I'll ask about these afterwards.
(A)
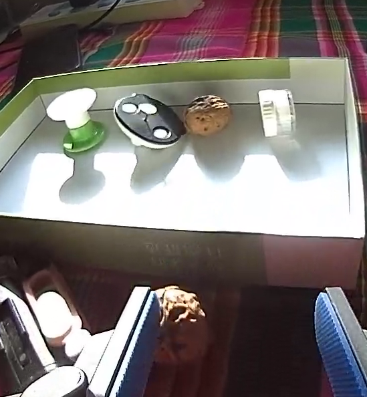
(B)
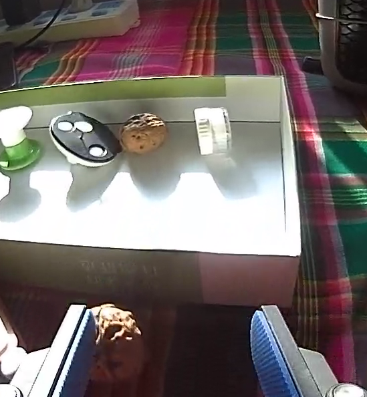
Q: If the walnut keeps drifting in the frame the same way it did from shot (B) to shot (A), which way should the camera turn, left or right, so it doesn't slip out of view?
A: right
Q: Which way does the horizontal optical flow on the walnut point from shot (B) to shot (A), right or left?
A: right
